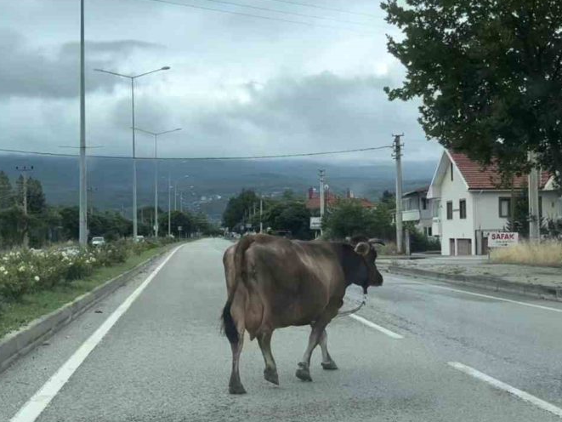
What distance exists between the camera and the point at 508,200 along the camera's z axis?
5579cm

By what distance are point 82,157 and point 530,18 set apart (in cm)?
1606

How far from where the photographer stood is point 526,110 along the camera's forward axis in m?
24.6

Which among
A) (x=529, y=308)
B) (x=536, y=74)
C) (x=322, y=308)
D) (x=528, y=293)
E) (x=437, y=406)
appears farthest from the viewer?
(x=536, y=74)

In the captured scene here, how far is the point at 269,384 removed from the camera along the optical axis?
8.30 m

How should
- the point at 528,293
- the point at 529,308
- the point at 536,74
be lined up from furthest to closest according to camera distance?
the point at 536,74
the point at 528,293
the point at 529,308

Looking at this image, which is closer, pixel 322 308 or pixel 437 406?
pixel 437 406

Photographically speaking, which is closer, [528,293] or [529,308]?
[529,308]

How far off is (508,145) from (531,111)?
1257mm

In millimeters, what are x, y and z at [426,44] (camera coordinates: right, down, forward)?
(4430, -5064, 25391)

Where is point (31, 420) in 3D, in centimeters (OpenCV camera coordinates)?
(-199, 168, 686)

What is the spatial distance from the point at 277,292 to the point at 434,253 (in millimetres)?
56894

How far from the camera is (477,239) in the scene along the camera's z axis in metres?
55.1

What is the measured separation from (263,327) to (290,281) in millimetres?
538

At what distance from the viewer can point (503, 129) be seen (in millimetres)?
24686

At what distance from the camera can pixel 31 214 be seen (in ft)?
243

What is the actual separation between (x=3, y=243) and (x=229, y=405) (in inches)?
1456

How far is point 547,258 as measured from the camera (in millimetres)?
30010

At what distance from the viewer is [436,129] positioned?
1048 inches

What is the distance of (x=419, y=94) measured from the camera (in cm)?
2653

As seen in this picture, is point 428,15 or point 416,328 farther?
point 428,15

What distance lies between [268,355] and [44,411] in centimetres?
205

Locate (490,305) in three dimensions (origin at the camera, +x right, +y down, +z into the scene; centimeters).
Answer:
(432, 194, 1721)
